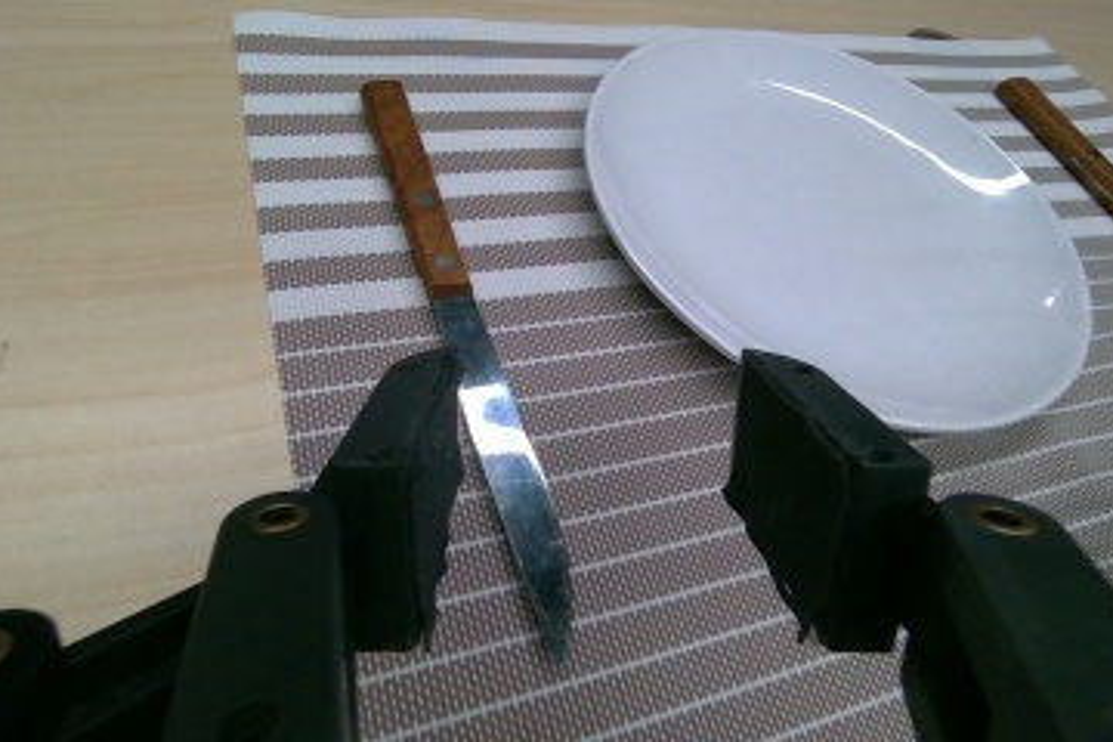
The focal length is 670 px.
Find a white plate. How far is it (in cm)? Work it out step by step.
Position in the image: (836, 230)
Opposite edges: (588, 118), (1091, 335)
Apparent size = sqrt((1091 - 588)**2 + (335 - 118)**2) = 548 px
Physical size ~ 19.8 cm
Distance = focal length * physical size / apparent size = 670 * 19.8 / 548 = 24.2 cm
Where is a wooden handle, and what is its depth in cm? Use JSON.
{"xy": [440, 267], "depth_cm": 20.6}
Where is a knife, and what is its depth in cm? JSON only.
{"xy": [514, 474], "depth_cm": 18.2}
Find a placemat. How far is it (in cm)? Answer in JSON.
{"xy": [690, 669], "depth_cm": 16.7}
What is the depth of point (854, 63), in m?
0.305
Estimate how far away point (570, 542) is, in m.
0.178
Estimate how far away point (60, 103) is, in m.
0.222
